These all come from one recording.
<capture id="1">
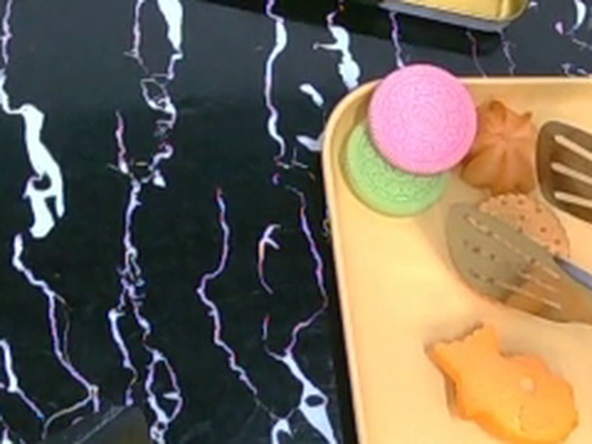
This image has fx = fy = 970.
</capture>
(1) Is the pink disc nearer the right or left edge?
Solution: right
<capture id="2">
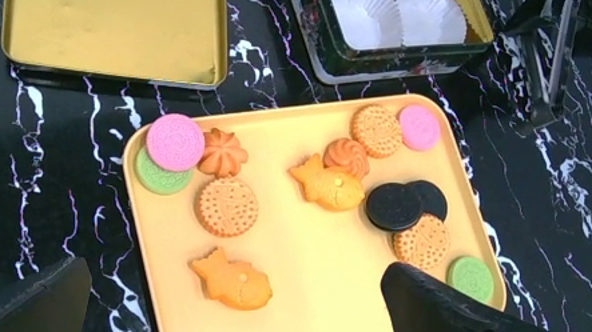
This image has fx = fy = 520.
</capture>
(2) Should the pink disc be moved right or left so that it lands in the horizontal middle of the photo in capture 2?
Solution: right
